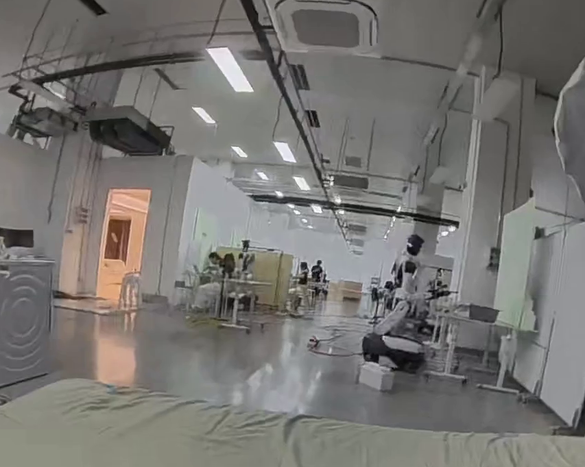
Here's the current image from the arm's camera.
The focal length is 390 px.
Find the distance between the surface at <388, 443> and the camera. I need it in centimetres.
Approx. 95.2 cm.
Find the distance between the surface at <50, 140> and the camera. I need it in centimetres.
Approx. 701.5 cm.
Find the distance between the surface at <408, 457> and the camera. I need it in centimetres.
Approx. 86.5 cm.
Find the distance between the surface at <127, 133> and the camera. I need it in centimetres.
Approx. 677.6 cm.
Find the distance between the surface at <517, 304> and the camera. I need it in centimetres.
Approx. 357.3 cm.
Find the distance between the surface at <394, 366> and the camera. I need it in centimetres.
Approx. 391.4 cm.
